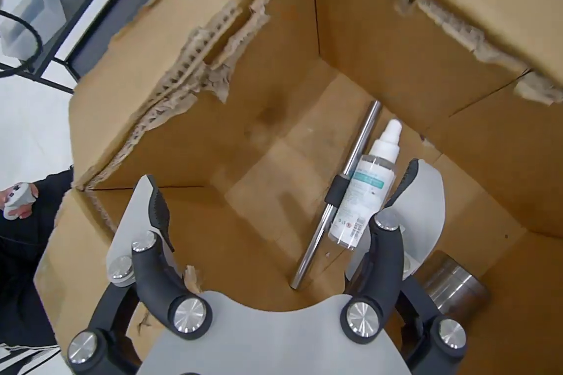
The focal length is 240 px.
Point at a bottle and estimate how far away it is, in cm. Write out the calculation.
Pixel: (374, 176)
Edge pixels: (342, 245), (398, 121)
Apparent size = √((398 - 342)² + (245 - 121)²) = 136 px
Physical size ≈ 12.8 cm
Depth = focal length · physical size / apparent size = 240 · 12.8 / 136 = 22.6 cm
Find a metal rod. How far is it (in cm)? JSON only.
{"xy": [358, 147], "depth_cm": 26.7}
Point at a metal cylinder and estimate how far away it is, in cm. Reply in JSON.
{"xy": [453, 288], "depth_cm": 19.6}
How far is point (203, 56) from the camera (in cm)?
15.3
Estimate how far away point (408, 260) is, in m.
0.080
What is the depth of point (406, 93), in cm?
21.5
